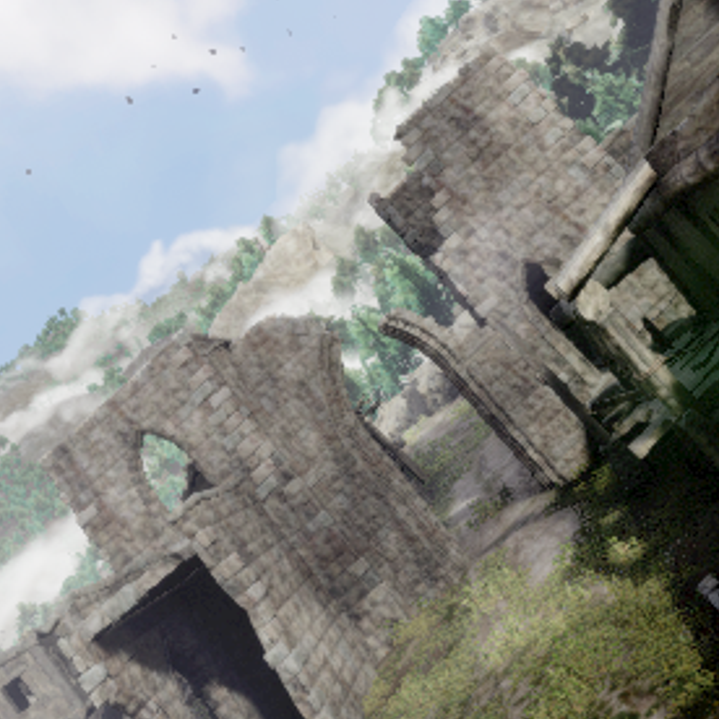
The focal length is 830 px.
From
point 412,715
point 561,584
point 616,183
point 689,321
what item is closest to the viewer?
point 561,584

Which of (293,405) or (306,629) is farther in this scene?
(293,405)

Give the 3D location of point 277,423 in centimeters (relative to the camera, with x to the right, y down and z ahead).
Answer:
(-248, 174, 2564)

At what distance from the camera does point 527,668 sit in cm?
1616

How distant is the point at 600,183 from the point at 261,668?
55.4 feet

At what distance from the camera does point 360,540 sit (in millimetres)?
25018

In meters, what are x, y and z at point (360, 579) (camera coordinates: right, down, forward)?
(0.01, 5.90, 24.74)

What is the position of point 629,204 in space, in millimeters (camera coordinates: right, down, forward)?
(4180, -2442, 12760)

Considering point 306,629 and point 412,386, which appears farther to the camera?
point 412,386

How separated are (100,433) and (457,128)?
14.4 m

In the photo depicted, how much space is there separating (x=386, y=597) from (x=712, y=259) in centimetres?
1451

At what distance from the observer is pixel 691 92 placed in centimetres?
1694

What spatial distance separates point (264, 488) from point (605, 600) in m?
11.6

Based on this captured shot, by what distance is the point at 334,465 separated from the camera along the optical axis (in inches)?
999

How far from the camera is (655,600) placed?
14.8m

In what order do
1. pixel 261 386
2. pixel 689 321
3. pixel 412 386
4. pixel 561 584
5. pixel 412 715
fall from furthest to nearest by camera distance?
pixel 412 386
pixel 261 386
pixel 689 321
pixel 412 715
pixel 561 584

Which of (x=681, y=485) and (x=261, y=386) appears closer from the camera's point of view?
(x=681, y=485)

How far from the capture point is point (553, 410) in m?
24.5

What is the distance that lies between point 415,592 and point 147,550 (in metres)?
7.91

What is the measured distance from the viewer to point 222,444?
25.5m

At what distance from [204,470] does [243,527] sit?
10.6 ft

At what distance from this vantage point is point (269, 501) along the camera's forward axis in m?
25.2

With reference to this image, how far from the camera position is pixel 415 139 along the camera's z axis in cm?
2516
